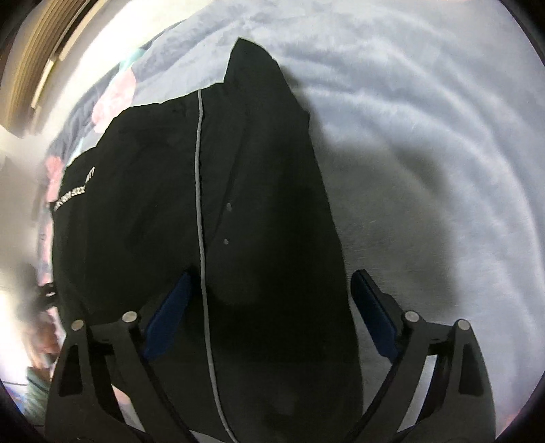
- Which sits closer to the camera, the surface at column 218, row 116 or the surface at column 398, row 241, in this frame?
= surface at column 398, row 241
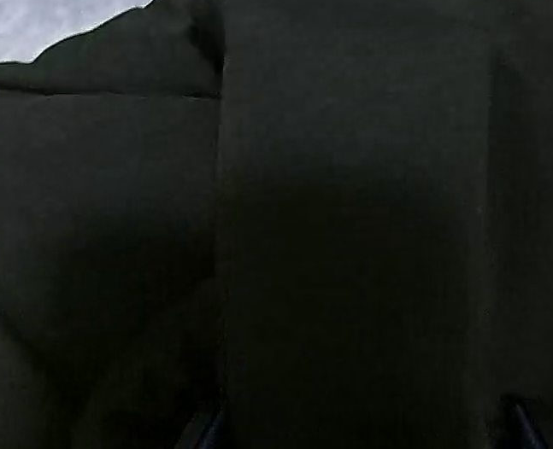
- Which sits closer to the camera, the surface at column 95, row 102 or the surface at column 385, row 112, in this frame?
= surface at column 385, row 112
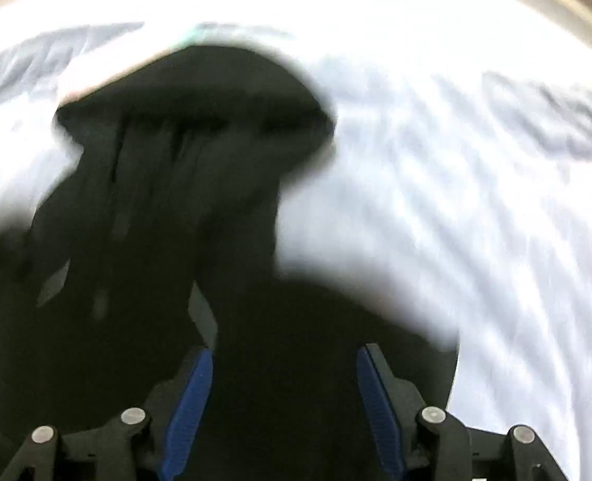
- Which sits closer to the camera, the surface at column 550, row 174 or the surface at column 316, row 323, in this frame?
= surface at column 316, row 323
